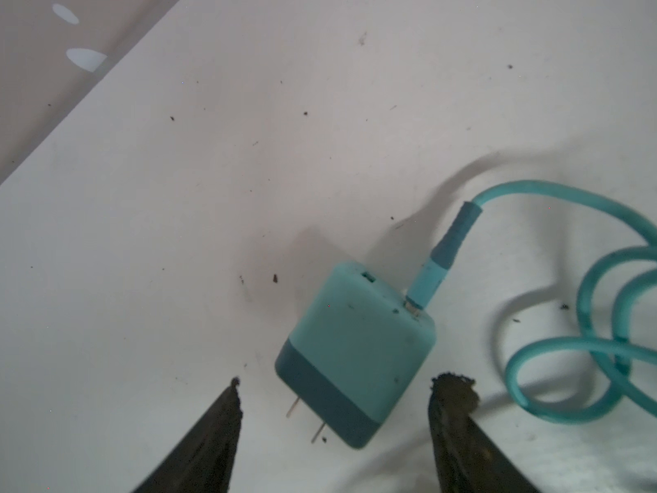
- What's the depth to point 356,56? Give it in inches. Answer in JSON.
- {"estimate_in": 4.5}
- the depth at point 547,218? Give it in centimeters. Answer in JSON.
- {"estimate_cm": 9.3}
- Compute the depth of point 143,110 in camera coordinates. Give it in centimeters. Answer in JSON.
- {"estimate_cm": 15.9}
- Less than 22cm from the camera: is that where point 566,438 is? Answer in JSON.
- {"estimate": true}
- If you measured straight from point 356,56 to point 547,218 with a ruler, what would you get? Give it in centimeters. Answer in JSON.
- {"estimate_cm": 9.3}
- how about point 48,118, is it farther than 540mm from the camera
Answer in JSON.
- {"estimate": false}
